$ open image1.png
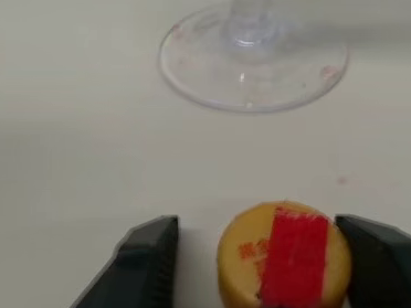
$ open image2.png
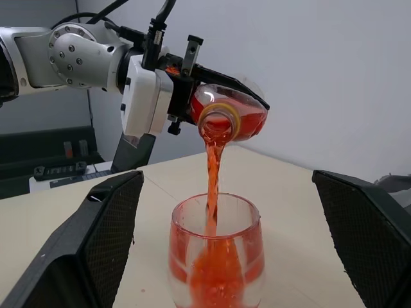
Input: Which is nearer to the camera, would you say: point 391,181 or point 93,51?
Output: Point 93,51 is in front.
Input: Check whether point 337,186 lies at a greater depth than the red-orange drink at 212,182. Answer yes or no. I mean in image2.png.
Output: No.
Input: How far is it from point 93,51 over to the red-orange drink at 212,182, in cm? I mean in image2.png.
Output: Estimated: 15.3 cm.
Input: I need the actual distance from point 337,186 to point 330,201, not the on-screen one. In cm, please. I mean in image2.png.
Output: Around 0.7 cm.
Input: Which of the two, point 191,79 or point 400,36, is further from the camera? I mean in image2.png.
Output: Point 400,36 is the more distant one.
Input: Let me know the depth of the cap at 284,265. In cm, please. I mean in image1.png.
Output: It's 8.4 cm away.
